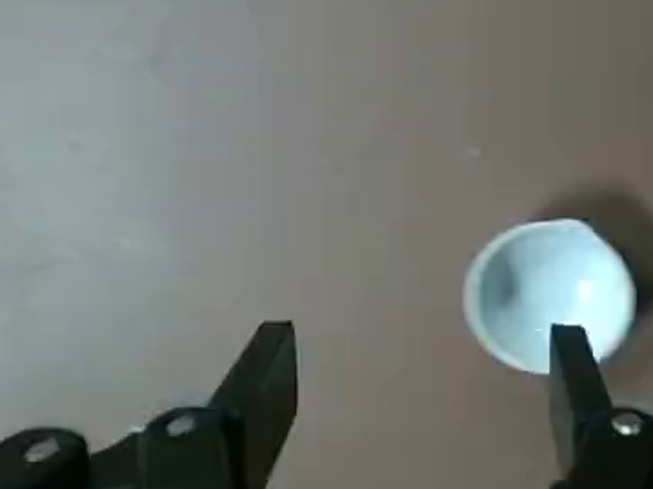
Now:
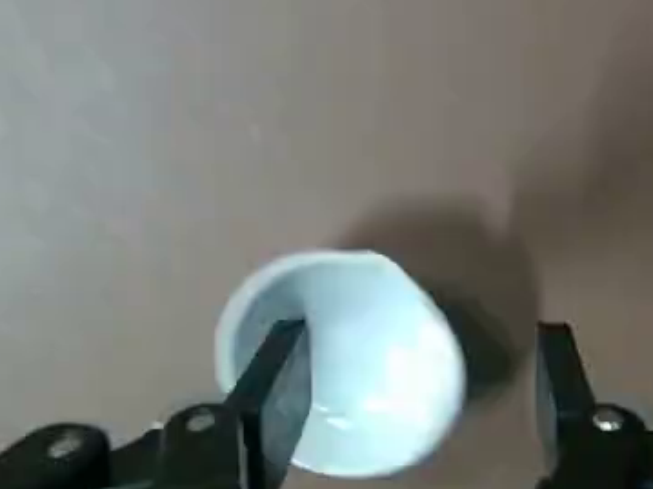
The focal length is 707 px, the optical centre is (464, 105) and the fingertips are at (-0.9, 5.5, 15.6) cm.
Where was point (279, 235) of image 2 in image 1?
[491, 219]
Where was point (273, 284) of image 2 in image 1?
[496, 252]
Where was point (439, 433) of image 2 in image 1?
[620, 337]
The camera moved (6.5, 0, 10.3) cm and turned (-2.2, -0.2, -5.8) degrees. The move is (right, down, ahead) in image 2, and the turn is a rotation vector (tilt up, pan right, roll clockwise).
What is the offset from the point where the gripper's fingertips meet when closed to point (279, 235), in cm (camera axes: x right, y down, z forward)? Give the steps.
Match in image 1: (491, 219)
Lens distortion: small
Without the rotation = (491, 219) rotated by (2.2, 0.2, 5.8) degrees = (483, 194)
Disparity in x = 483 - 279 = 204 px
Pixels from centre = 483 - 464 = 19 px
Depth = (focal length * move right - pixels from centre * move ahead) / disparity = (707 * 6.5 - 19 * 10.3) / 204 = (4595.5 - 195.7) / 204 = 4399.8 / 204 = 21.6 cm
Right of the camera = (x - centre x) * depth / focal length = (279 - 464) * 21.6 / 707 = -5.7 cm
Down from the camera = (y - centre y) * depth / focal length = (235 - 105) * 21.6 / 707 = 4.0 cm
Offset = (right, down, depth) - fingertips = (-5.7, 4.0, 21.6) - (-0.9, 5.5, 15.6) = (-4.8, -1.5, 6.0) cm
Between the fingers? no
